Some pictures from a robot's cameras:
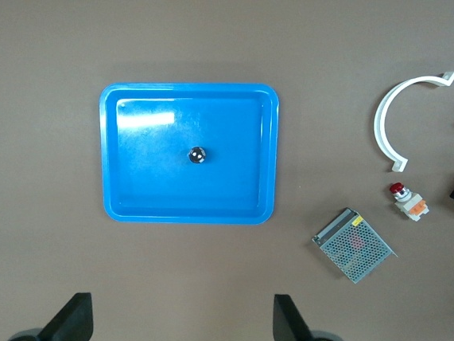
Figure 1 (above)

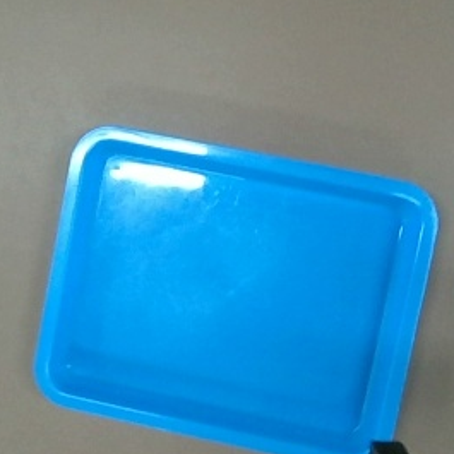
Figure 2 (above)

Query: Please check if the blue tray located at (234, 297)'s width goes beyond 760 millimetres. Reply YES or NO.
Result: NO
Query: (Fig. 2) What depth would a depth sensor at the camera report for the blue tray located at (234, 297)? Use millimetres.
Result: About 628 millimetres.
